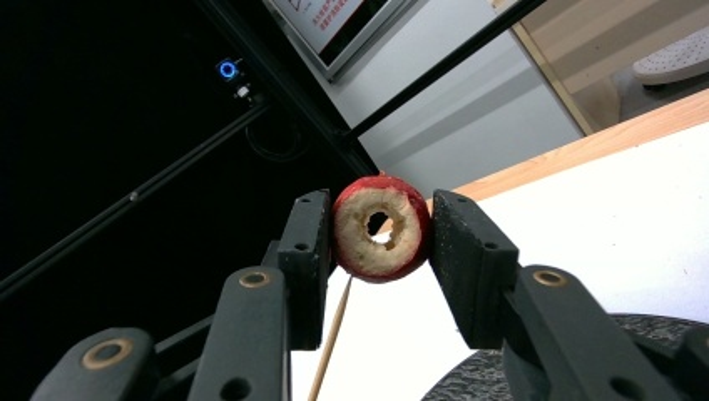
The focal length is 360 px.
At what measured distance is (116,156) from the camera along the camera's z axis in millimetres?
1126

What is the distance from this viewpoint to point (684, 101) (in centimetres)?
33.4

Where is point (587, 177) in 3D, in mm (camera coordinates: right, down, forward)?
(203, -19, 313)

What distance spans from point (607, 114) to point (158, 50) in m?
1.739

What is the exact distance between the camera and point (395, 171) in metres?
1.763

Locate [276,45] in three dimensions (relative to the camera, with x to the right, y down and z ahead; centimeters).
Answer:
(-29.7, -59.7, 140.0)

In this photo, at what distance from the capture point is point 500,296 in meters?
0.074

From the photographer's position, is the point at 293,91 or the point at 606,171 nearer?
the point at 606,171

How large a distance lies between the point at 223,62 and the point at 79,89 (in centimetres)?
49.0

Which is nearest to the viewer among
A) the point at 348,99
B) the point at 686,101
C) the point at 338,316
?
the point at 686,101

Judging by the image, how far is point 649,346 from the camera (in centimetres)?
6.2

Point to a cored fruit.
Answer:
(380, 228)

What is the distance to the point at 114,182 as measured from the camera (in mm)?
1107

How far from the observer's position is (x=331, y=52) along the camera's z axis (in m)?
1.553

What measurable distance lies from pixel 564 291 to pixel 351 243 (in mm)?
56

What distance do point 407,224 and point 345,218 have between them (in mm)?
18

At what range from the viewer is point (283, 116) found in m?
1.461

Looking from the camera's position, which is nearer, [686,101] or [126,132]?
[686,101]
